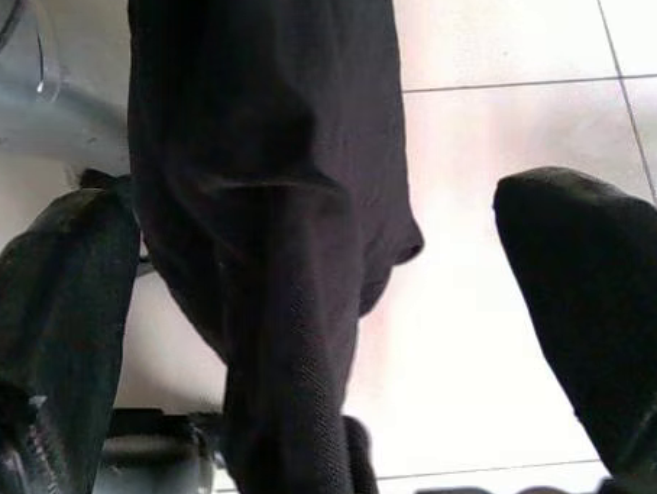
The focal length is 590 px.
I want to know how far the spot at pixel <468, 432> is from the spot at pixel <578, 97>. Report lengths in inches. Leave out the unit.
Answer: 18.4
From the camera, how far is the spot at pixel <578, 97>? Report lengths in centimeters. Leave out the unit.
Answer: 78.8
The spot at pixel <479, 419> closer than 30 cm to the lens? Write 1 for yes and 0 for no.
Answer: 0
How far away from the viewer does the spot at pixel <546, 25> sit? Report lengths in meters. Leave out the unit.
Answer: 0.813
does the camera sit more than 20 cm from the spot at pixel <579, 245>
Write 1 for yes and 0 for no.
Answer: 0
